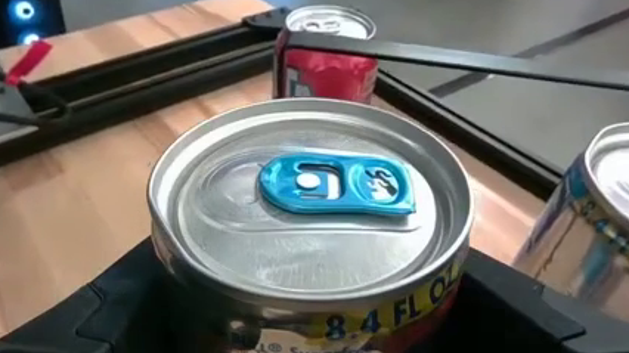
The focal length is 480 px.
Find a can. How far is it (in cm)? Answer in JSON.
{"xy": [309, 197], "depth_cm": 8.0}
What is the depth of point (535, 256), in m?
0.124
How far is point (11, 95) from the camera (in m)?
0.392
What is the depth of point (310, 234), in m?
0.076
